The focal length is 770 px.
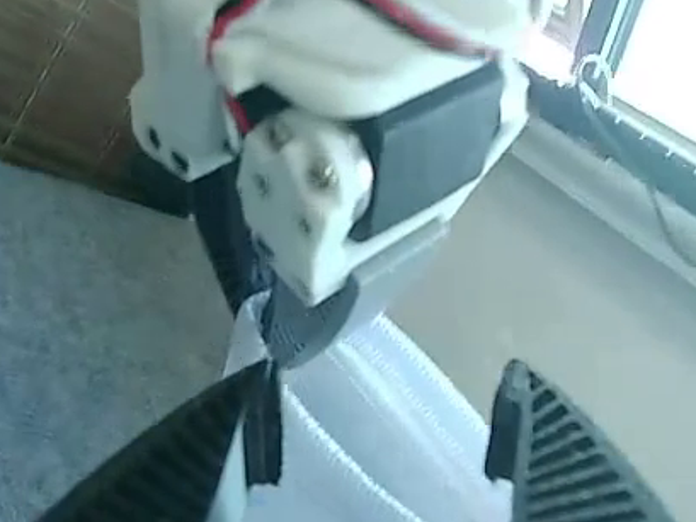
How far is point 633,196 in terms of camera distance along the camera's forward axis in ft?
1.501

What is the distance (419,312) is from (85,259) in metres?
0.251

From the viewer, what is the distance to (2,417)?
0.381 meters

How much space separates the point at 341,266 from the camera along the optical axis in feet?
0.435

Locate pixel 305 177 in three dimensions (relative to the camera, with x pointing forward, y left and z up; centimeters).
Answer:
(11.6, 0.6, 1.3)

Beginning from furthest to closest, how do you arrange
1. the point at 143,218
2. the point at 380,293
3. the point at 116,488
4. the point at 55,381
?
the point at 143,218 → the point at 55,381 → the point at 380,293 → the point at 116,488

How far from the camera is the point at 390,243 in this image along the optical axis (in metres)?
0.140

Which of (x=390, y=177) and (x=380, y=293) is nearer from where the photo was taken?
(x=390, y=177)

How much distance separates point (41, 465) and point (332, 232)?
0.309 m

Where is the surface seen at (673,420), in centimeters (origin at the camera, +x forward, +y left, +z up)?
(44.7, -18.7, -9.2)

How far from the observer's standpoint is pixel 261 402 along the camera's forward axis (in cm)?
11.8

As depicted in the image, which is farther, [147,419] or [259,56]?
[147,419]

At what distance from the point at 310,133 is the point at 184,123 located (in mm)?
35

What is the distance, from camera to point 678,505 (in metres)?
0.440

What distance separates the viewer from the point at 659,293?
0.462 m

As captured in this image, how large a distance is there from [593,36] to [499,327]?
615 mm

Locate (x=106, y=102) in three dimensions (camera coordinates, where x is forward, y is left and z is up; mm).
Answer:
(693, 220, 144)

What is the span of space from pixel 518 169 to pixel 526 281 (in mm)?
80

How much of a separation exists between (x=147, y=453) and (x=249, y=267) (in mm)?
75

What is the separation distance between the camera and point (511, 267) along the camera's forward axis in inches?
20.96

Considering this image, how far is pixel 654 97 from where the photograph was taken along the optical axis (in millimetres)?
938

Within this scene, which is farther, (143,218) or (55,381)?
(143,218)

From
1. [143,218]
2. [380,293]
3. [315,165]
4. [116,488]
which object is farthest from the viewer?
[143,218]
